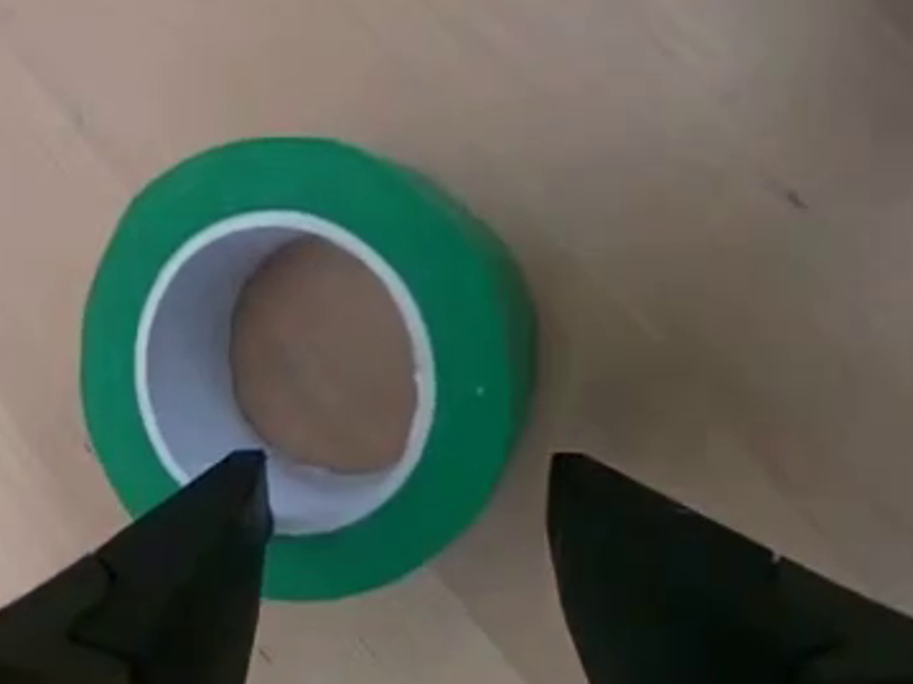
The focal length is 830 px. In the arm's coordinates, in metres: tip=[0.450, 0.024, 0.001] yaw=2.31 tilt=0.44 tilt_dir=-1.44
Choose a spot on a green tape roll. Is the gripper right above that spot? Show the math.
Green tape roll: at (311, 367)
Where the gripper would land: (418, 487)
Offset right in the image ≈ -0.020 m
Offset up in the image ≈ 0.013 m
Image right, in the arm's axes = (cos(yaw), sin(yaw)) = (cos(2.31), sin(2.31)) = (-0.674, 0.739)
Image up, in the arm's axes = (-sin(yaw), cos(yaw)) = (-0.739, -0.674)
Move = offset right × image right + offset up × image up = -0.020 × (-0.674, 0.739) + 0.013 × (-0.739, -0.674) = (0.004, -0.024) m
Target = tip + move = (0.450, 0.024) + (0.004, -0.024) = (0.454, 0.000) m
Distance to move = √(0.004² + (-0.024)²) = 0.024 m
Lined up (within 0.02 m)? 0.024 ≥ 0.02, so no
